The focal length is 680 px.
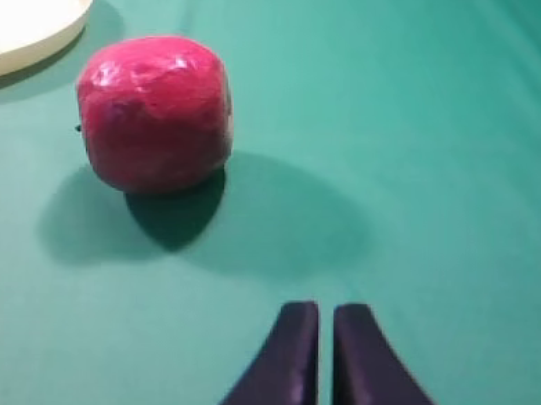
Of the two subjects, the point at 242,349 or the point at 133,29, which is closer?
the point at 242,349

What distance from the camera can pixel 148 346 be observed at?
0.994ft

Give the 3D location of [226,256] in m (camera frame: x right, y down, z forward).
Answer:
(-0.022, 0.027, 0.345)

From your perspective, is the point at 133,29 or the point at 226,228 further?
the point at 133,29

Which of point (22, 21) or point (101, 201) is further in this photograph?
point (22, 21)

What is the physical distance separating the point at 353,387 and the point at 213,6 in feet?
1.781

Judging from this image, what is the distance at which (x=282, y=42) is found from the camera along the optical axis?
0.540 metres

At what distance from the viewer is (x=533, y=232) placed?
0.359 meters

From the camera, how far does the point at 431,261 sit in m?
0.343

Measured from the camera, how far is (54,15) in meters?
0.532

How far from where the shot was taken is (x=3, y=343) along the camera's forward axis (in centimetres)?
30.6

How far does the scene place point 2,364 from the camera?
29.7 cm

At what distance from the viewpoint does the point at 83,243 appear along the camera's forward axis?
354 millimetres

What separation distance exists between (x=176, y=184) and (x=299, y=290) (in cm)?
7.9

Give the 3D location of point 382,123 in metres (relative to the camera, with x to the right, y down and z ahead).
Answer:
(0.074, -0.052, 0.446)

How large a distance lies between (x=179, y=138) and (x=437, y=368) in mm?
152

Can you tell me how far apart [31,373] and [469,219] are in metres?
0.227

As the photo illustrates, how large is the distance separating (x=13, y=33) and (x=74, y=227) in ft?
0.723

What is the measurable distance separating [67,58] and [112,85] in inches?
8.62

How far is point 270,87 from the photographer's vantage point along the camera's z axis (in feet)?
1.584

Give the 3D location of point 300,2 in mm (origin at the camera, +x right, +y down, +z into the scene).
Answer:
(27, -181, 605)
